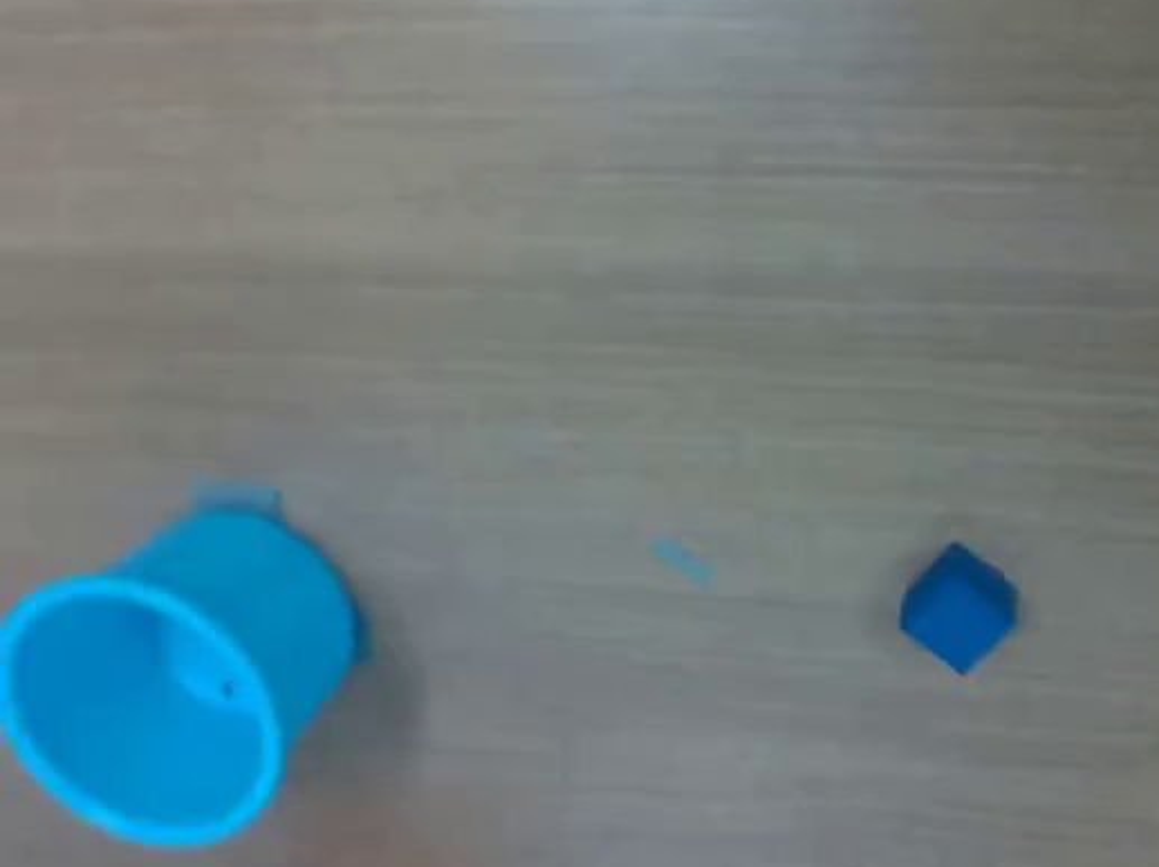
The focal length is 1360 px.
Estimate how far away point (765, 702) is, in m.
0.47
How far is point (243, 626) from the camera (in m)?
0.42
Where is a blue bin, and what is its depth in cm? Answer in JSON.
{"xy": [158, 675], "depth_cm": 50.6}
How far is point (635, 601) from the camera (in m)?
0.47
